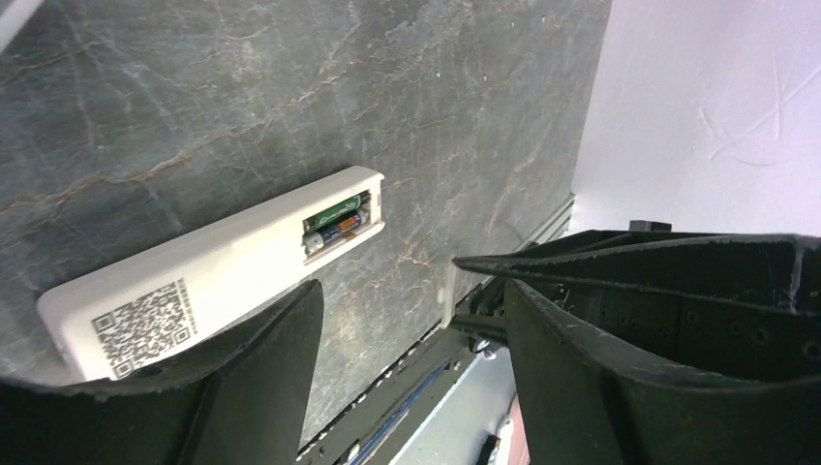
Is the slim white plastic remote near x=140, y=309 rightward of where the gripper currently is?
no
